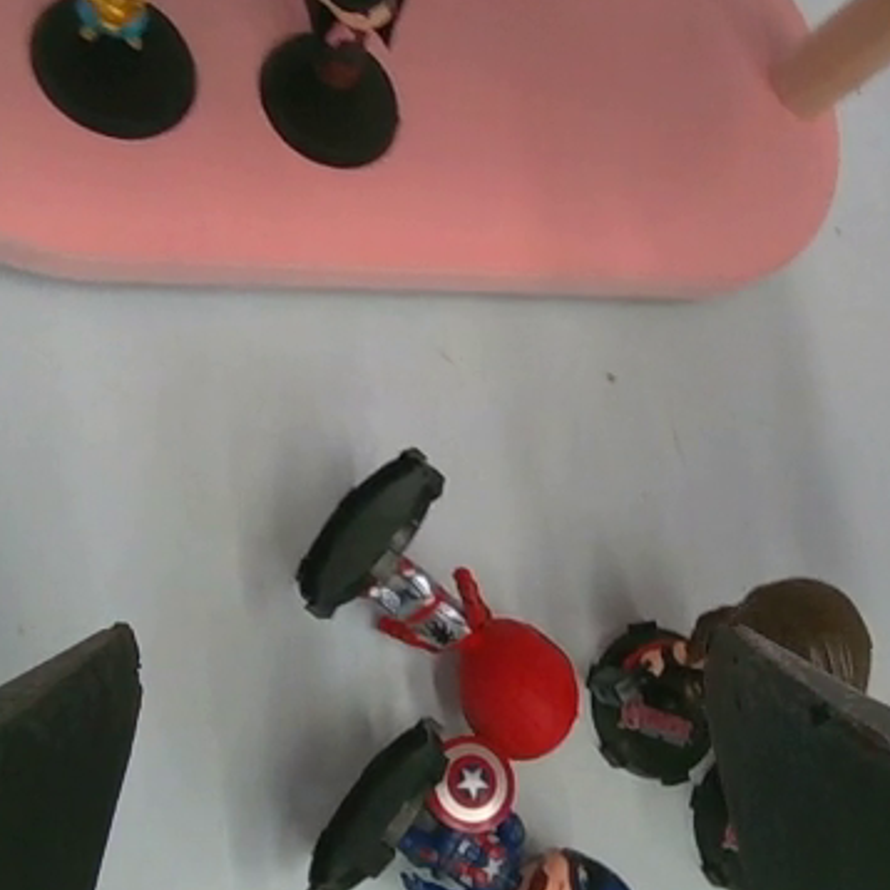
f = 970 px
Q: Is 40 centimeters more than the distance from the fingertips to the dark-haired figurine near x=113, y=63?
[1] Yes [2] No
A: 1
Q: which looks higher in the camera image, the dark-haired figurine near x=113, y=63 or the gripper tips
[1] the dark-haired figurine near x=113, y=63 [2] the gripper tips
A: 1
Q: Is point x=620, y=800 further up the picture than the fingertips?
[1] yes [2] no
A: 2
